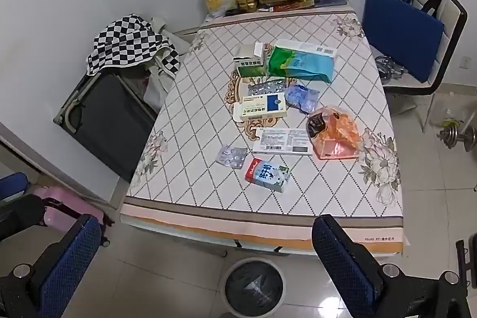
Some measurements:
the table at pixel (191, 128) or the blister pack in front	blister pack
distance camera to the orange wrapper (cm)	54.9
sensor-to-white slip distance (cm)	59.0
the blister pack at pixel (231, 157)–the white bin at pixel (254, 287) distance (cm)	63.2
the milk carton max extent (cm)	9.2
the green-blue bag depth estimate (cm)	68.0
